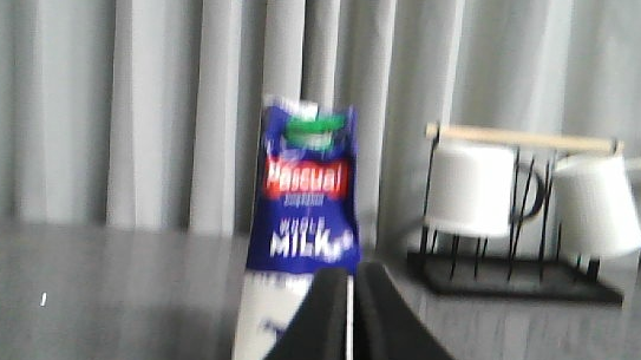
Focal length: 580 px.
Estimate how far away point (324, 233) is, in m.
0.333
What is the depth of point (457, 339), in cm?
53.0
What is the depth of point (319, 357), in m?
0.081
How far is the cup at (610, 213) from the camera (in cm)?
63.3
